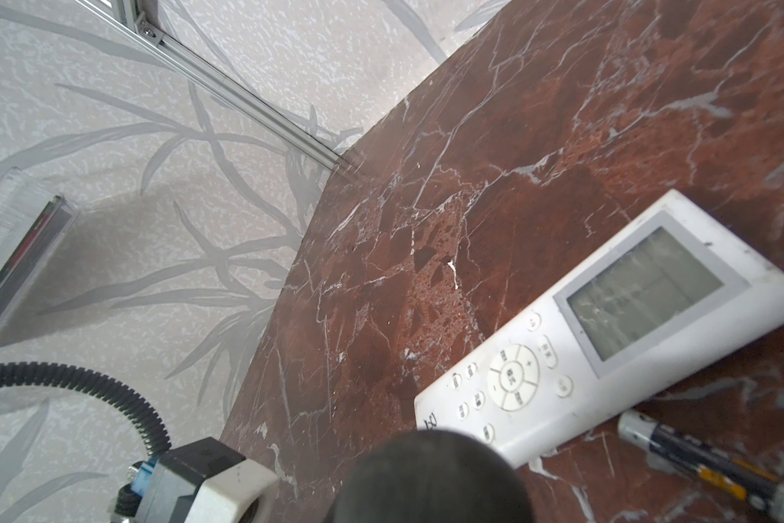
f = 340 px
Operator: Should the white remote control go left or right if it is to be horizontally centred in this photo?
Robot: Left
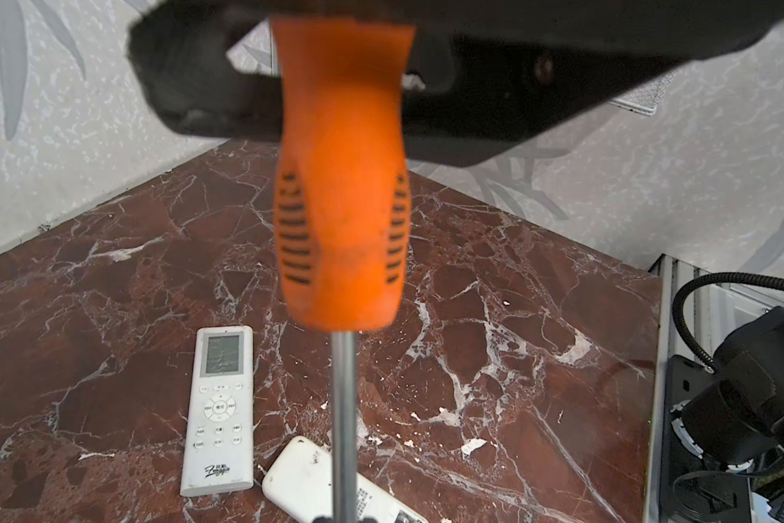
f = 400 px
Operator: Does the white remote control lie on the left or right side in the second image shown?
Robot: Left
